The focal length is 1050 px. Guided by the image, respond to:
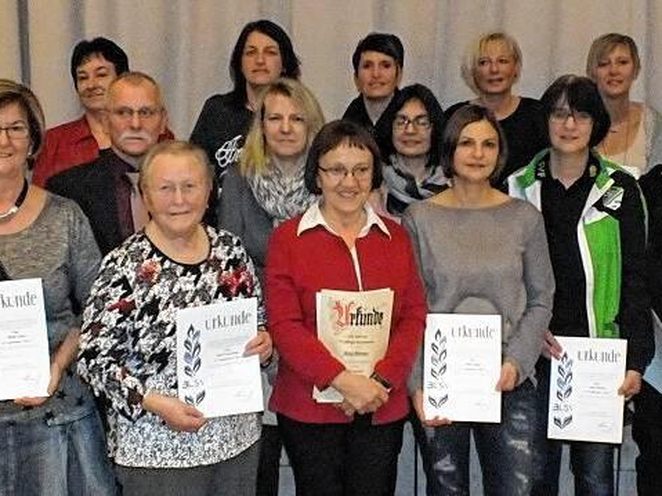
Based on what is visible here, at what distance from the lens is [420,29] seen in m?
5.62

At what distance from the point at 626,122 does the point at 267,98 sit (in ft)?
5.72

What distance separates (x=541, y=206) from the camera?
3.65 metres

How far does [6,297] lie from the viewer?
2.95 metres

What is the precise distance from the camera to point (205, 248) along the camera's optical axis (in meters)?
3.05

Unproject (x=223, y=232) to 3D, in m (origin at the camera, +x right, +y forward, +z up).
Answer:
(-0.33, 3.15, 0.05)

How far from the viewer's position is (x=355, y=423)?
10.7 feet

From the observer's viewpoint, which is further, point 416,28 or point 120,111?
point 416,28

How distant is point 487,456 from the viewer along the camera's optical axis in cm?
358

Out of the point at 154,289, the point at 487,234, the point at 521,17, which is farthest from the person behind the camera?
the point at 521,17

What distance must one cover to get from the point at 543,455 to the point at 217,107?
194cm

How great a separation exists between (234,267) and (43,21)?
3.04 meters

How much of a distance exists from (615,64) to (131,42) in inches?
101

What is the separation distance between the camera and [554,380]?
11.6ft

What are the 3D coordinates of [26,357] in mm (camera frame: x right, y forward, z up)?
(-878, 3002, -315)

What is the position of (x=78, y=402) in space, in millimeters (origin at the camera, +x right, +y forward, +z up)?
(-764, 3144, -468)

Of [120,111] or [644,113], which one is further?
[644,113]

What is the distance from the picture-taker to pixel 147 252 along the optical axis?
2.96 metres

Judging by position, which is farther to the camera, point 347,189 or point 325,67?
point 325,67

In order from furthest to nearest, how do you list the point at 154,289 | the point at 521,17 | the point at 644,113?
1. the point at 521,17
2. the point at 644,113
3. the point at 154,289

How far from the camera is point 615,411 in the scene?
11.6ft

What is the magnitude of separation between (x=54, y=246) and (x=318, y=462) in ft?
3.42

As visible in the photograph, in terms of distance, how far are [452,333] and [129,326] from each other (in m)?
1.07
